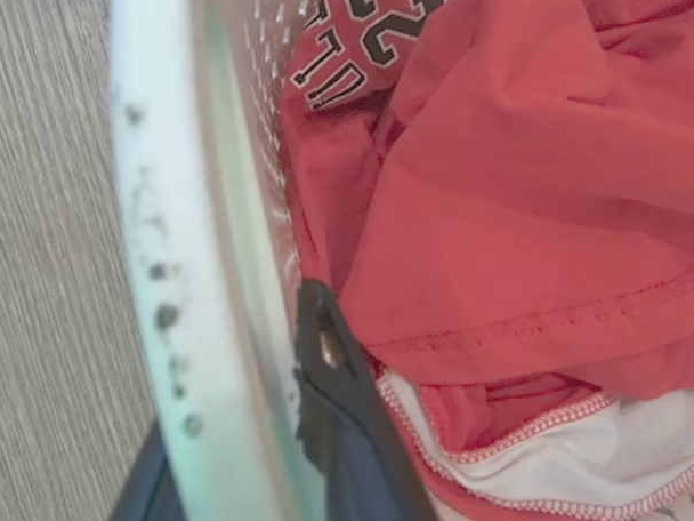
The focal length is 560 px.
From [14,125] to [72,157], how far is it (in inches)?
1.08

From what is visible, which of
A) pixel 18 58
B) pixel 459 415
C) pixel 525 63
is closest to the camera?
pixel 525 63

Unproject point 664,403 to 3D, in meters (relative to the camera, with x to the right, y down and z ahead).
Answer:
(0.098, 0.044, 0.185)

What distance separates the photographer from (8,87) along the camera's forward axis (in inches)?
8.36

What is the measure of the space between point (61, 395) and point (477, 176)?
188 mm

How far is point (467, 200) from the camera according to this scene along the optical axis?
152 millimetres

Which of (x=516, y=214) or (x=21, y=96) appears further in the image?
(x=21, y=96)

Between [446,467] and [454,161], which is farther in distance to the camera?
[446,467]

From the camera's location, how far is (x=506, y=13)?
13.7 cm

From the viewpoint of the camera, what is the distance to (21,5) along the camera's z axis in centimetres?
21.1

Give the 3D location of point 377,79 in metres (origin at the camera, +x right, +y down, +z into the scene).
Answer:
(0.009, -0.058, 0.176)

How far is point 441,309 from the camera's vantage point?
0.508 ft

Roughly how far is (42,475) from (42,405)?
0.030m

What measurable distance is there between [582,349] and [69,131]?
0.665ft

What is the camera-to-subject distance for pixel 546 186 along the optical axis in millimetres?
146

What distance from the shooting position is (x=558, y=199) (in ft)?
0.485

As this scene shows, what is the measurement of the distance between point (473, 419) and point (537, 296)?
0.042 metres

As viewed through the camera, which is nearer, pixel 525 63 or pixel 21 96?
pixel 525 63

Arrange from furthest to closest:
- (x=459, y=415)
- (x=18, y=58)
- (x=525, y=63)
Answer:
(x=18, y=58)
(x=459, y=415)
(x=525, y=63)

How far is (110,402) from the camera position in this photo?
0.227 meters

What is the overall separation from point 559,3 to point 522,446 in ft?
0.406

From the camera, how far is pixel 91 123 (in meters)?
0.219

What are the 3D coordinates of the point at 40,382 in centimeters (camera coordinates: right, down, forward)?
(-12.7, 5.1, 22.3)
